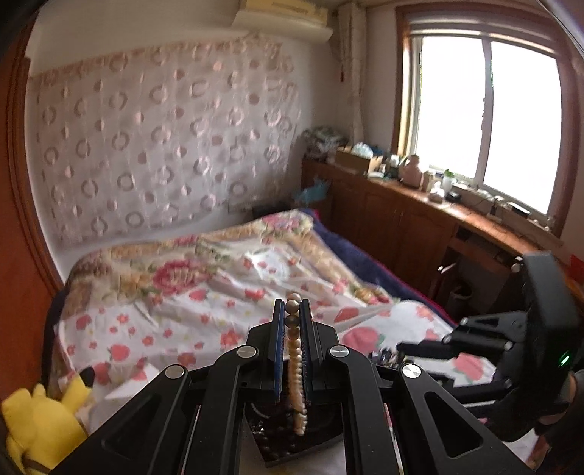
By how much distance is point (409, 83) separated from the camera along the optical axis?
57.91 inches

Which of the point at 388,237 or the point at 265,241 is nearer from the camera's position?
the point at 265,241

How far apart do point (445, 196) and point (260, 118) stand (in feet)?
5.097

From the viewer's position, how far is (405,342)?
0.577 feet

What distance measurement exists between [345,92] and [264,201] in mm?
1312

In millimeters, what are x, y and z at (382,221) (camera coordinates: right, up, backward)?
(637, 117, -1556)

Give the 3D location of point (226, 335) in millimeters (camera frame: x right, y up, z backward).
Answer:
(-201, -300, -650)

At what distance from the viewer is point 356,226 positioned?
1785 mm

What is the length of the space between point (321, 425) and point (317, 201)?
173.7 cm

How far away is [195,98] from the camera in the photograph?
143.7 centimetres

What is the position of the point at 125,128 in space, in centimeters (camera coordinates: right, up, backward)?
(-121.4, 81.5, -124.4)

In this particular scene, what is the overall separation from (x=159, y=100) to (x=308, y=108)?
1.321 meters

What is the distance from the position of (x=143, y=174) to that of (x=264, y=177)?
1.055 meters

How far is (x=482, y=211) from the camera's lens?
1163 mm

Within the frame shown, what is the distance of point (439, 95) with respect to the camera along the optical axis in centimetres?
134.0

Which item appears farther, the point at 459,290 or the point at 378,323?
the point at 459,290

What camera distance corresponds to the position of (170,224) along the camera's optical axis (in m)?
1.775

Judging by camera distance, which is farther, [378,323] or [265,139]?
[265,139]

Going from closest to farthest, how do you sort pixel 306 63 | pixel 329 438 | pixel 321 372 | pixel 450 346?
pixel 321 372 → pixel 450 346 → pixel 329 438 → pixel 306 63

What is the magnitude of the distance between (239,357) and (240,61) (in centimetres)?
205.1

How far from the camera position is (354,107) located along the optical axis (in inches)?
70.71

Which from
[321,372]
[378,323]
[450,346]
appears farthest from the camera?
[378,323]

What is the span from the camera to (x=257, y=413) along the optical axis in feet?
0.794
